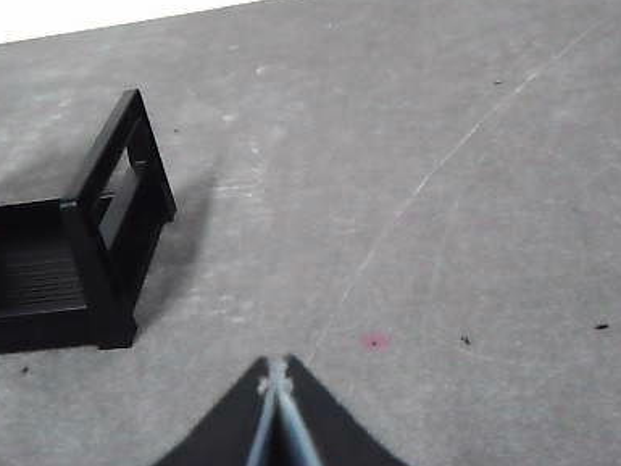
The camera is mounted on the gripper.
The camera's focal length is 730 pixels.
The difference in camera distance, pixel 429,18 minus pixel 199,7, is -14.5 centimetres.
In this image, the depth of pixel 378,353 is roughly 30.5 centimetres.
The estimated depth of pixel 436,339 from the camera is 30.7 centimetres.
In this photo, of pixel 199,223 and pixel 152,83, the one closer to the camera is pixel 199,223.
